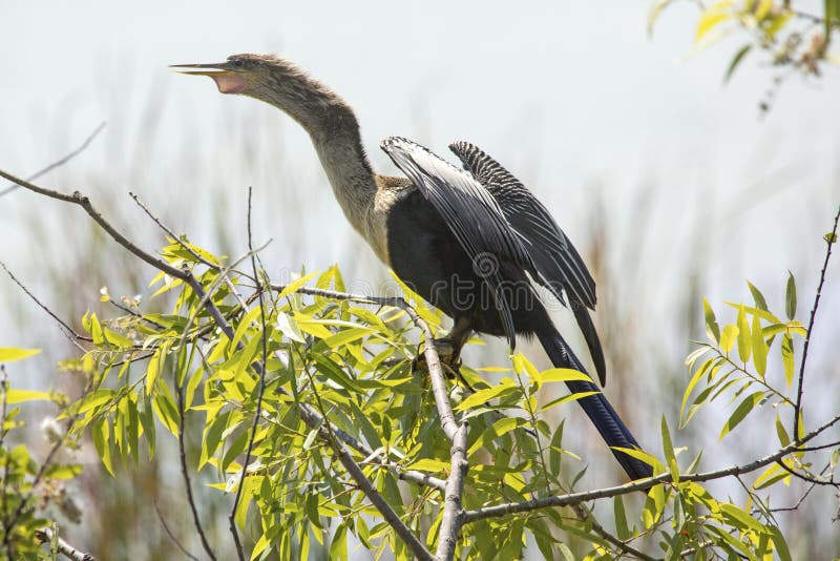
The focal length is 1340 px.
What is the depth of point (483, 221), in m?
1.68
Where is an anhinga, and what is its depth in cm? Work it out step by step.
Pixel: (444, 227)
Opposite edges: (234, 55), (650, 471)
Span in pixels = sqrt((650 - 234)^2 + (471 - 55)^2) = 588 px
True span ≈ 77.0 cm
Depth = focal length * true span / span in pixels = 1340 * 77.0 / 588 = 175.5 cm
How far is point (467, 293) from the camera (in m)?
1.76
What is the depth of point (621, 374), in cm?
242.9
